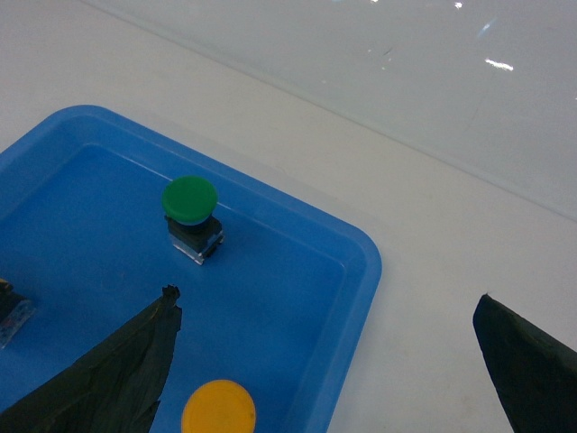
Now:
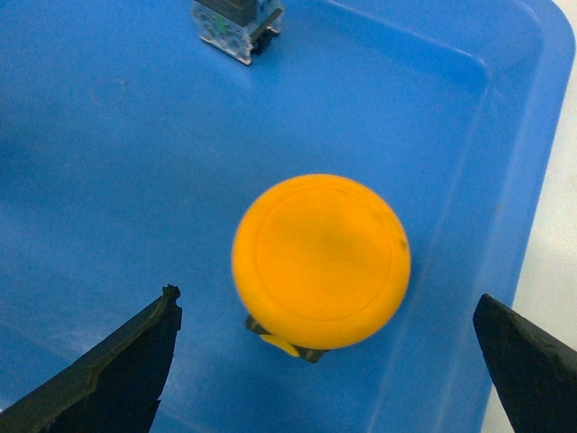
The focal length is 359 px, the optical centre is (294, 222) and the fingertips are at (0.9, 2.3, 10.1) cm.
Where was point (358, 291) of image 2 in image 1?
out of view
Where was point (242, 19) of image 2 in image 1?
[198, 249]
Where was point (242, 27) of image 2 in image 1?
[198, 253]
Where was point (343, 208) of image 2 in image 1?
[227, 400]
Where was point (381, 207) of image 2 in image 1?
[245, 397]
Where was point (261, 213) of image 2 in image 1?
[194, 401]
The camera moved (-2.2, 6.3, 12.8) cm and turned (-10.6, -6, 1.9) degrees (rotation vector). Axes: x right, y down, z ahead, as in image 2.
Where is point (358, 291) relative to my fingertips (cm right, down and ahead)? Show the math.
In image 1: out of view, so can't triangulate
Depth ≈ 7.6 cm
Right of the camera = (x − centre x) × depth / focal length = (358 − 294) × 7.6 / 359 = 1.4 cm
Down from the camera = (y − centre y) × depth / focal length = (291 − 222) × 7.6 / 359 = 1.5 cm
From the fingertips = (right, down, depth) − fingertips = (1.4, 1.5, 7.6) − (0.9, 2.3, 10.1) = (0.5, -0.8, -2.5) cm
Between the fingers? no
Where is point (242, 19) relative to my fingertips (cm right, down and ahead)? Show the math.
In image 1: (198, 249)
Lens distortion: small
Corrected for the turn = (198, 249) rotated by (10.6, 6, -1.9) degrees = (237, 185)
Shift in y = 185 − 19 = 166 px
Pixels from centre = 185 − 222 = -37 px
Depth = (focal length × move down − pixels from centre × move ahead) / shift = (359 × 6.3 − (-37) × 12.8) / 166 = (2261.7 − (-473.6)) / 166 = 2735.3 / 166 = 16.5 cm
Right of the camera = (x − centre x) × depth / focal length = (242 − 294) × 16.5 / 359 = -2.4 cm
Down from the camera = (y − centre y) × depth / focal length = (19 − 222) × 16.5 / 359 = -9.3 cm
From the fingertips = (right, down, depth) − fingertips = (-2.4, -9.3, 16.5) − (0.9, 2.3, 10.1) = (-3.3, -11.6, 6.4) cm
Between the fingers? no
